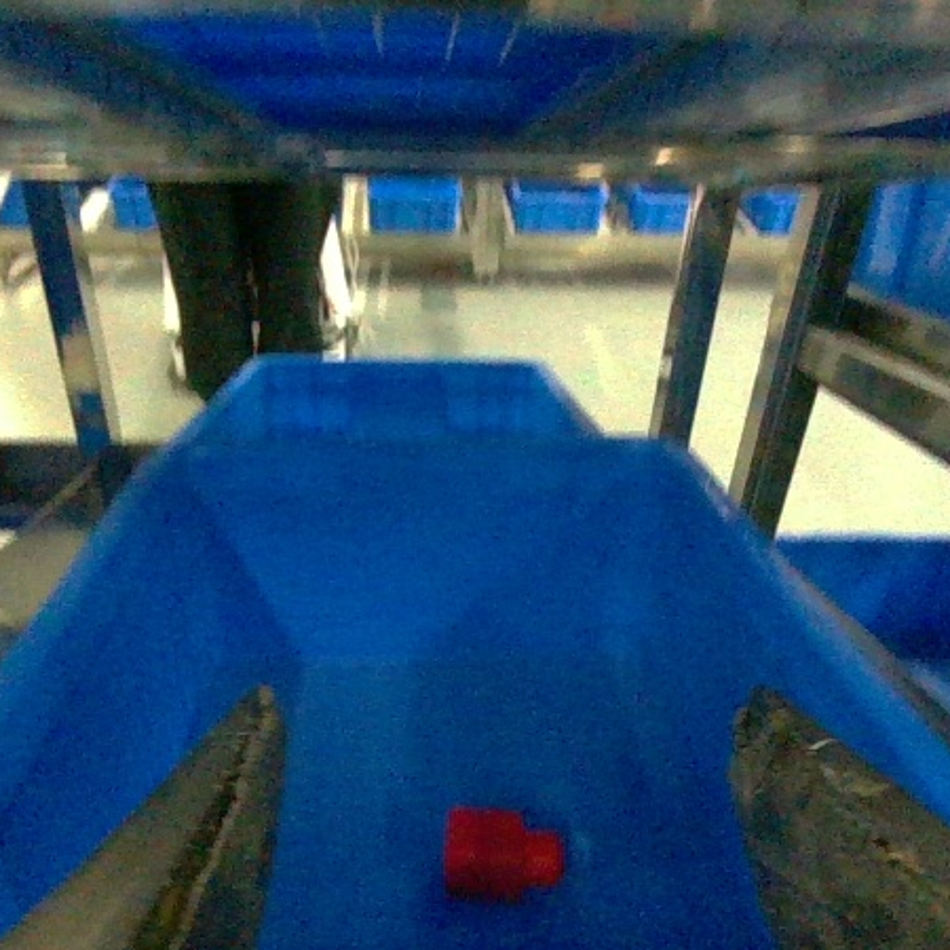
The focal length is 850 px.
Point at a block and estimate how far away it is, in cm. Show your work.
Pixel: (501, 853)
Endpoints: (443, 851), (563, 859)
Apparent size = sqrt((563 - 443)**2 + (859 - 851)**2) = 120 px
Physical size ~ 6.0 cm
Distance = focal length * physical size / apparent size = 850 * 6.0 / 120 = 42.5 cm
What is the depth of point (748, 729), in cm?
10.6
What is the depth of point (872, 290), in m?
0.868
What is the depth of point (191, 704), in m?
0.516
